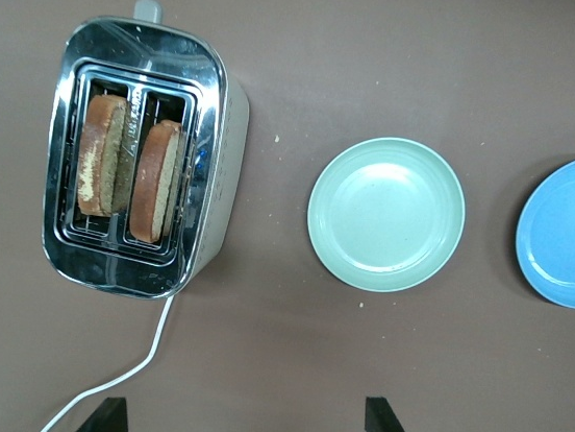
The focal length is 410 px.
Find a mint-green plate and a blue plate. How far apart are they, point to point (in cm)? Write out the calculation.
Mint-green plate: at (386, 214), depth ≈ 53.3 cm
Blue plate: at (567, 233), depth ≈ 52.3 cm
Difference in the image plane ≈ 23.5 cm
Depth difference = 53.3 - 52.3 = 1.0 cm
Distance = √(difference in the image plane² + depth difference²) = √(23.5² + 1.0²) = 23.5 cm
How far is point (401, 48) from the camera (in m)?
0.500
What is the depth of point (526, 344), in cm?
56.4
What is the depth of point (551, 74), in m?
0.496
